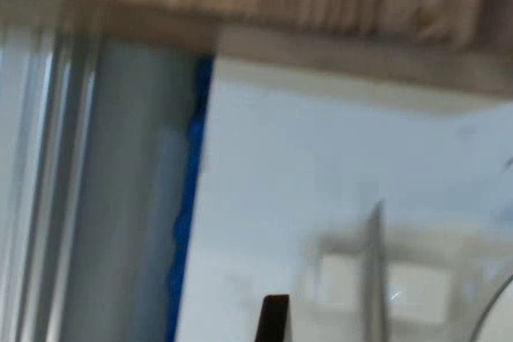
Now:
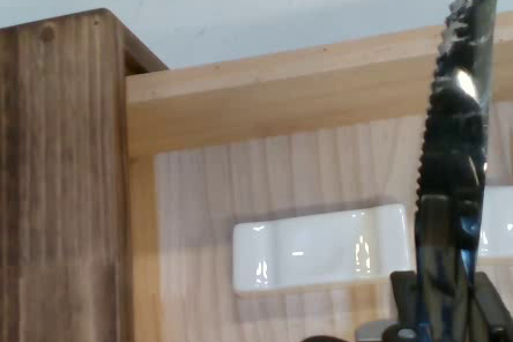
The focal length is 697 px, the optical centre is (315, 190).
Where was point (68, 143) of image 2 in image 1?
out of view
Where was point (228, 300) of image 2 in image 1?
out of view
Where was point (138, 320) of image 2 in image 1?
out of view
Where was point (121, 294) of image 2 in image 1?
out of view
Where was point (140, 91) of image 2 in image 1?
out of view
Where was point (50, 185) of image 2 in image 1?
out of view
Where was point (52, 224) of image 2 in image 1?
out of view
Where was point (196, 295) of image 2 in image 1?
out of view
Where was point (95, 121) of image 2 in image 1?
out of view
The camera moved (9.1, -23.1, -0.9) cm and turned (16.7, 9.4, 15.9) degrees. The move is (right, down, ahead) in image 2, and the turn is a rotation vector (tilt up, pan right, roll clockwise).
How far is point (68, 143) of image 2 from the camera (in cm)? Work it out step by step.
In image 1: out of view, so can't triangulate
Depth: about 34.7 cm
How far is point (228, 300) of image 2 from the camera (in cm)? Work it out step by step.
In image 1: out of view, so can't triangulate
Depth: about 42.6 cm
